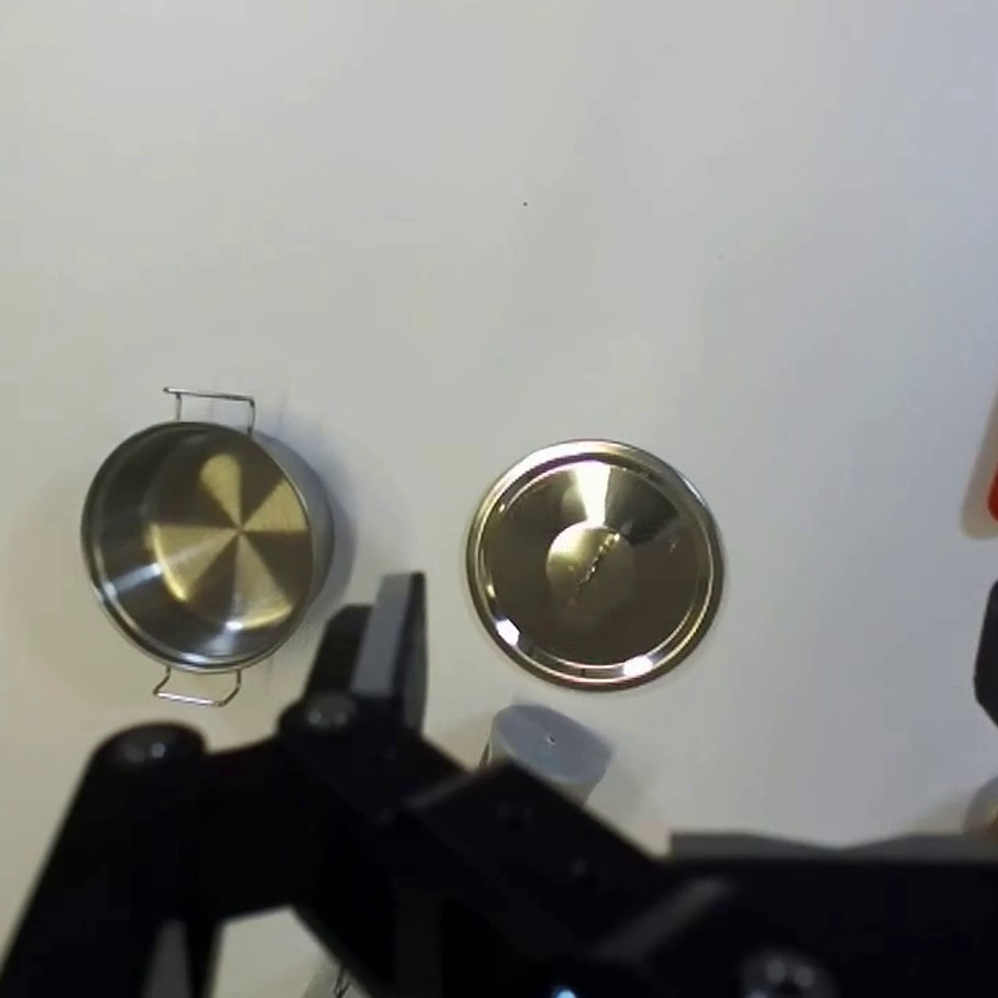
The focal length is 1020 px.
Before I do anything, I need to know how wide the lid at (x=596, y=549) is. A rough figure will do. Reply in plain English.

My estimate is 4 in.

What's the distance to the small pot at (x=208, y=517) from the camera position? A rough figure will do. Reply in plain English.

It's roughly 17 in from the lens.

